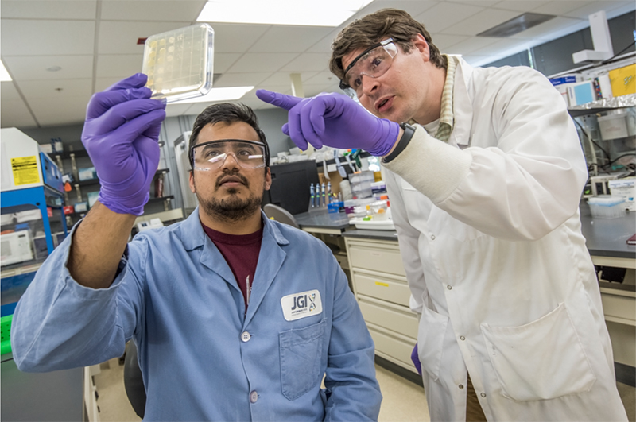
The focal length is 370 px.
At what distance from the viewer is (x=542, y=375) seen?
0.98 meters

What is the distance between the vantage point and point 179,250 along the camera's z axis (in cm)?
114

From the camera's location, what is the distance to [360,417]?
1114mm

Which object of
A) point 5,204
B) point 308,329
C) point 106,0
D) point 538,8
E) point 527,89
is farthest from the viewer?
point 538,8

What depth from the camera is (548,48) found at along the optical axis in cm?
661

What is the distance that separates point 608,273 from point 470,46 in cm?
531

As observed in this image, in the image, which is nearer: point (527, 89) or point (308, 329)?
point (527, 89)

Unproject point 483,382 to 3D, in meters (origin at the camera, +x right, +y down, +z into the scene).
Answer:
(0.48, 0.50, 1.08)

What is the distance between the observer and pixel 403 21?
1.17 meters

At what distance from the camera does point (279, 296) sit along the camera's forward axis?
114cm

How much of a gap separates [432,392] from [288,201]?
2904 millimetres

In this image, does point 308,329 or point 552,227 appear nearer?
point 552,227

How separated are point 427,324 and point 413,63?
847 mm

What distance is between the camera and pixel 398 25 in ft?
3.78

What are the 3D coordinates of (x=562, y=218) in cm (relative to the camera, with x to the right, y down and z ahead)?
(53, 2, 81)

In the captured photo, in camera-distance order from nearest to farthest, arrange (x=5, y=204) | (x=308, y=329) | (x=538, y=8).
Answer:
(x=308, y=329) → (x=5, y=204) → (x=538, y=8)

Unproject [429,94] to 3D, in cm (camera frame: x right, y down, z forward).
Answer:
(35, -36, 117)

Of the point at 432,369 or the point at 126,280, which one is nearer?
the point at 126,280

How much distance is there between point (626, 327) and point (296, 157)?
3.66m

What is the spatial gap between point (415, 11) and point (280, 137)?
14.5 ft

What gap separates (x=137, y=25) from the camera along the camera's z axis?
11.0 feet

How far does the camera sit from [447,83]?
116 centimetres

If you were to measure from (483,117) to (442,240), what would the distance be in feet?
1.22
